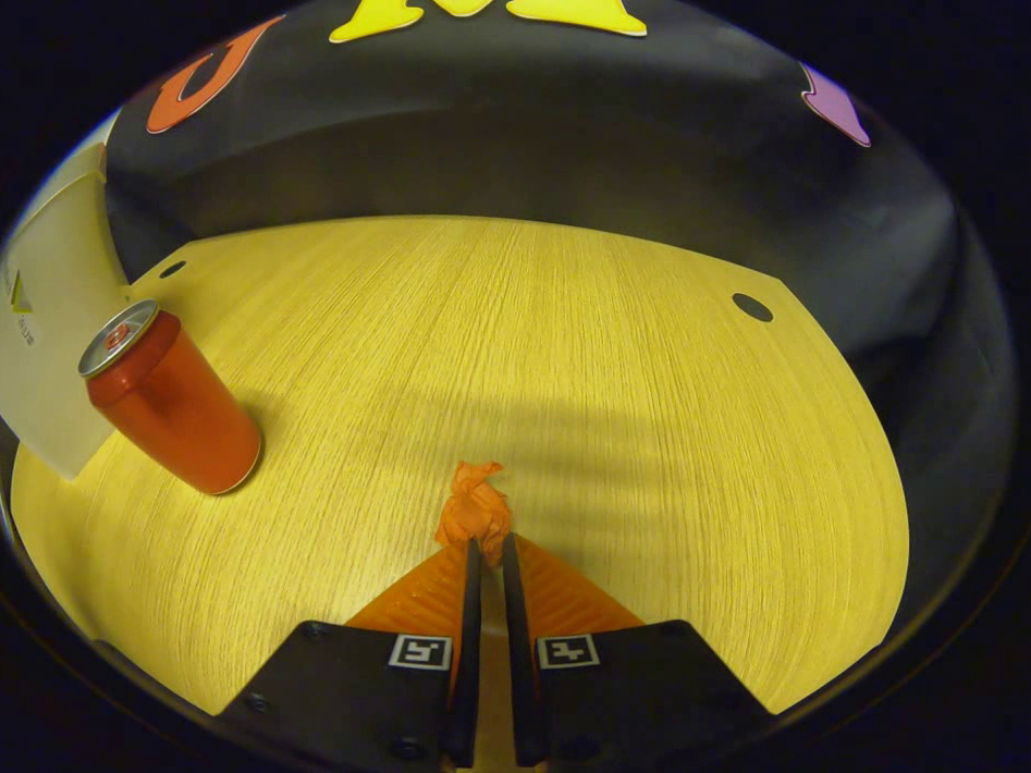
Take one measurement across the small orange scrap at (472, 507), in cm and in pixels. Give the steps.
Real span ≈ 3.1 cm
Opposite edges: (448, 501), (511, 519)
Apparent span = √((511 − 448)² + (519 − 501)²) = 66 px
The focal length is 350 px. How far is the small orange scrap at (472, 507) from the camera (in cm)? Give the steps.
Depth = focal length × real span ÷ apparent span = 350 × 3.1 ÷ 66 = 16.4 cm
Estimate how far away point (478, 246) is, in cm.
34.0
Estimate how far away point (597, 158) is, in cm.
29.6
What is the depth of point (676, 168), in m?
0.280
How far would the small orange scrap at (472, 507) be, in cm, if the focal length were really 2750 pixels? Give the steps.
Depth = focal length × real span ÷ apparent span = 2750 × 3.1 ÷ 66 = 129.2 cm
